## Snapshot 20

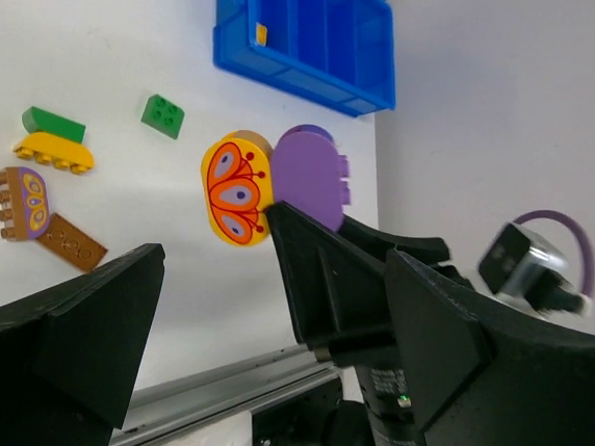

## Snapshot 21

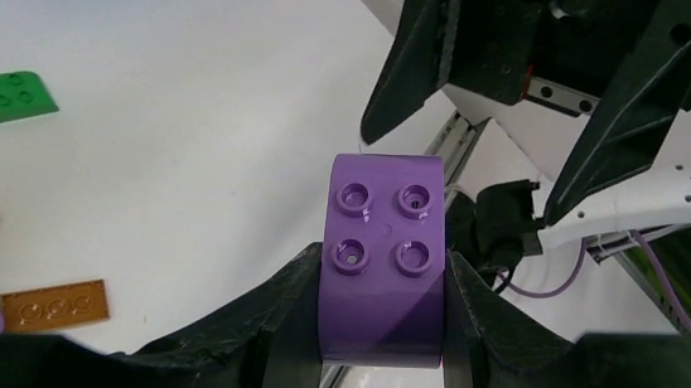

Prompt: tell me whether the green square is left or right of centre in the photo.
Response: left

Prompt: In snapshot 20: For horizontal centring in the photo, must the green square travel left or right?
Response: right

